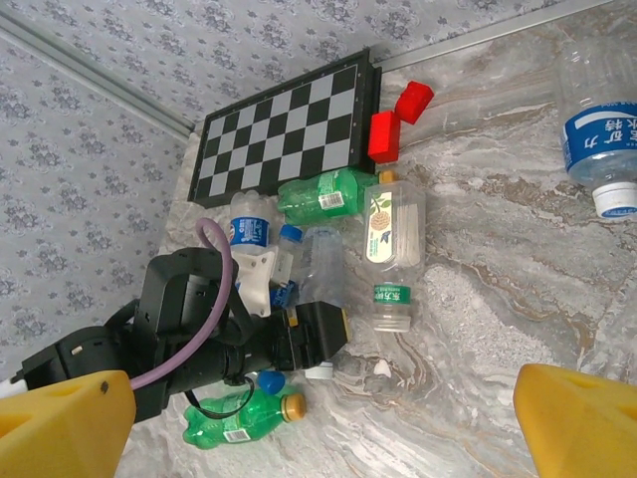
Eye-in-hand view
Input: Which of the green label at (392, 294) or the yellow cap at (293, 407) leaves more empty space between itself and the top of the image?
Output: the yellow cap
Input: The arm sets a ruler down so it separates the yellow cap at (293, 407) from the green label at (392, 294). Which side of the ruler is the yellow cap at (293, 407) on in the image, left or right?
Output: left
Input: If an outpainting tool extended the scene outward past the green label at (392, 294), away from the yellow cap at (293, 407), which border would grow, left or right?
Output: right
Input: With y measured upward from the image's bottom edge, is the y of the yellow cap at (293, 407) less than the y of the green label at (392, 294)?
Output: yes
